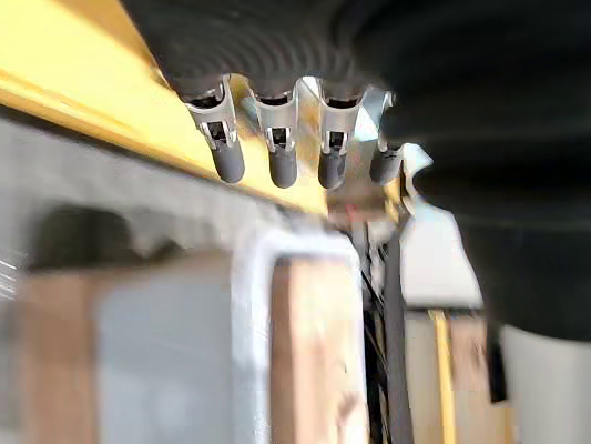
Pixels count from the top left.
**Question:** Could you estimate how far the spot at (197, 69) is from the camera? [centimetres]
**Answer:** 8.2 centimetres

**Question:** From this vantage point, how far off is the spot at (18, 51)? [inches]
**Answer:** 15.4 inches

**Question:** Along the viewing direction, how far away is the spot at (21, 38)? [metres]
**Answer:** 0.394 metres

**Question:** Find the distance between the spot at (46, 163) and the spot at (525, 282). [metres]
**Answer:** 0.688 metres

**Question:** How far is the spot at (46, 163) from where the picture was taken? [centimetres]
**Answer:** 56.7 centimetres

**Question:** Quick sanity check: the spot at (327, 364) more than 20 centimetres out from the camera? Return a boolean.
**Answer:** true

